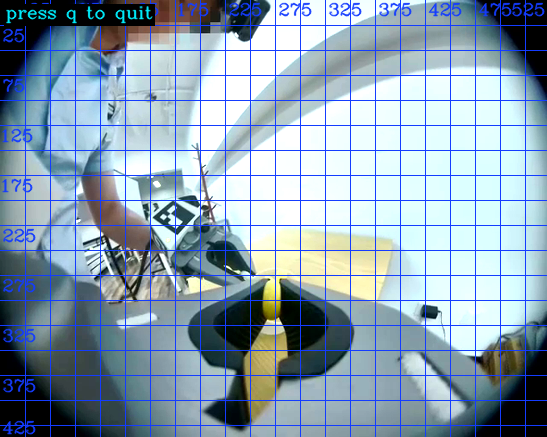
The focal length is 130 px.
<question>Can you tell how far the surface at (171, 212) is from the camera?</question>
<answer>Approx. 0.184 metres.</answer>
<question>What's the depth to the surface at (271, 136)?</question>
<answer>Approx. 0.710 metres.</answer>
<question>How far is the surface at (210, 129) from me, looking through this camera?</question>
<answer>Approx. 1.045 metres.</answer>
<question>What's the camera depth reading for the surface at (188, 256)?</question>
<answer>Approx. 0.184 metres.</answer>
